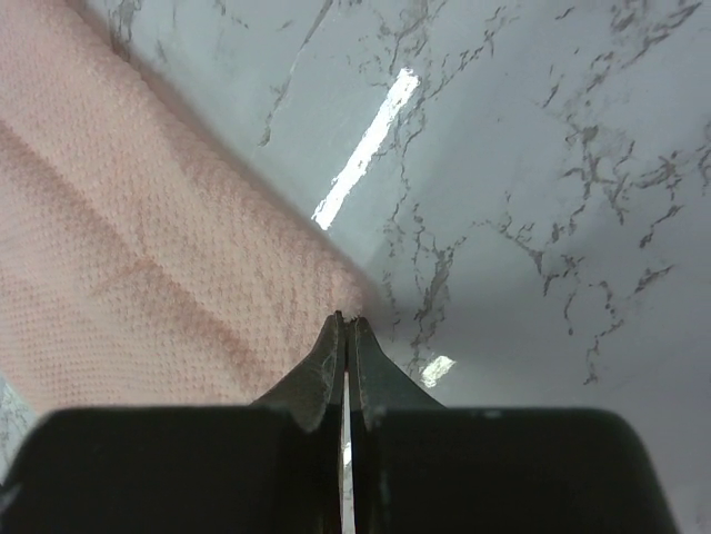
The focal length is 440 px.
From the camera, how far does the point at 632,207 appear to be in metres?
0.107

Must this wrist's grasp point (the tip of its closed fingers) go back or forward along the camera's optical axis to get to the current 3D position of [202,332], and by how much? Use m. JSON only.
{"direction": "forward", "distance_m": 0.030}

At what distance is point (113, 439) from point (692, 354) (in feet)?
0.433

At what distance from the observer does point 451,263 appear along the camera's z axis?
132 millimetres

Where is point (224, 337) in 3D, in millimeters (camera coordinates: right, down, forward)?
(-52, 28, 175)

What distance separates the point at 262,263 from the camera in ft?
0.517

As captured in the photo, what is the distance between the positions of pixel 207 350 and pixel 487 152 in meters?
0.132

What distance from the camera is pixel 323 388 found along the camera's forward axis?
0.284 ft

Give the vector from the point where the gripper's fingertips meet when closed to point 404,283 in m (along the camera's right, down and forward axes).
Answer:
(0.019, -0.016, -0.007)

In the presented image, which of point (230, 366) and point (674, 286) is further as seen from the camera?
point (230, 366)

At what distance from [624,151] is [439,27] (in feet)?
0.185

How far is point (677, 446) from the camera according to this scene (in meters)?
0.120

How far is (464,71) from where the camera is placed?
4.49 inches

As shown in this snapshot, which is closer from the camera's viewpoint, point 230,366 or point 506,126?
point 506,126

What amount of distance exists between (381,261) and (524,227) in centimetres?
4.6

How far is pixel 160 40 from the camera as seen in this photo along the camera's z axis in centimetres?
15.5

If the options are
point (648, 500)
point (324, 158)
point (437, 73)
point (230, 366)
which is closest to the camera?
point (648, 500)

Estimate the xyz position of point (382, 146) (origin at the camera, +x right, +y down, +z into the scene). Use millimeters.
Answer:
(9, -37, 131)

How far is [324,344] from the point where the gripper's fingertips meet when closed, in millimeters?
33

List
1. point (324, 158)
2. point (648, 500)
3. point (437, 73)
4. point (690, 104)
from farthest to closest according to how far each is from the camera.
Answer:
point (324, 158)
point (437, 73)
point (690, 104)
point (648, 500)

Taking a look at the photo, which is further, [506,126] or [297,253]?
[297,253]

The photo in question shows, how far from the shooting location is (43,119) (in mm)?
185

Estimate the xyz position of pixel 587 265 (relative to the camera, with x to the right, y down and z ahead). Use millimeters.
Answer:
(63, -1, 116)

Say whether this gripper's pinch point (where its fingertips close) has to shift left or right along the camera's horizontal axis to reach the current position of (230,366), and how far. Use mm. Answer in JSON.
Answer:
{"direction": "left", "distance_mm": 48}

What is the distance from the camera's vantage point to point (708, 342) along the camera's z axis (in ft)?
0.356

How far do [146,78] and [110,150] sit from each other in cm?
3.3
